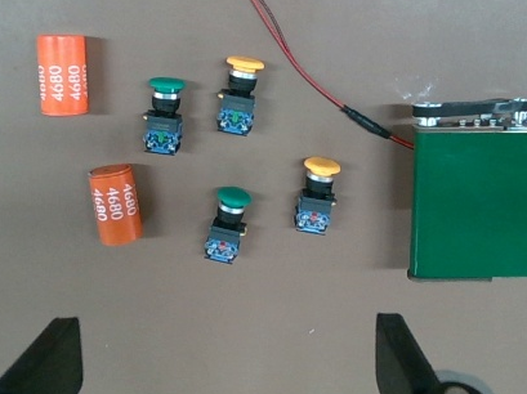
From the wrist cam's viewpoint, getting the tool on the orange cylinder @ (62, 52) means going up.
The separation between the fingertips and the yellow button @ (320, 165) measures 0.367 m.
Horizontally, the green-capped button @ (231, 196) is offset from the gripper to the left.
Laterally, the orange cylinder @ (62, 52) lies away from the gripper tips by 0.190 m to the left.
